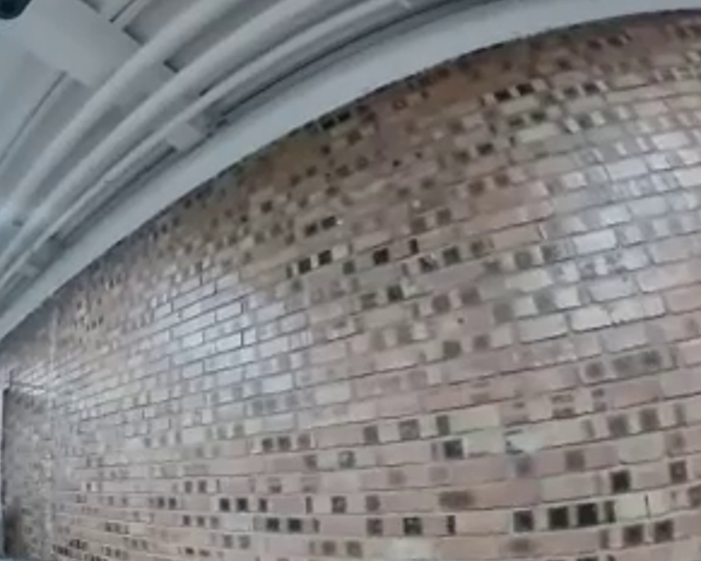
Prompt: Give me the depth of the spot at (13, 422).
A. 0.6 ft
B. 2.7 ft
C. 1.3 ft
D. 5.7 ft
Response: D

Prompt: What's the camera depth reading for the spot at (311, 229)?
A. 1.7 ft
B. 6.1 ft
C. 2.6 ft
D. 4.0 ft
Response: D

Prompt: Say how far the spot at (165, 347) is from the spot at (311, 458).
A. 2.6 ft
B. 1.5 ft
Response: A

Prompt: how far away is the spot at (165, 347) from the camera in this shot
A. 4.3 ft
B. 2.3 ft
C. 7.9 ft
Response: A

Prompt: Taking the spot at (311, 458) as the reference, how far behind it is the spot at (44, 403) in depth?
A. 1.2 ft
B. 4.1 ft
C. 2.2 ft
Response: C

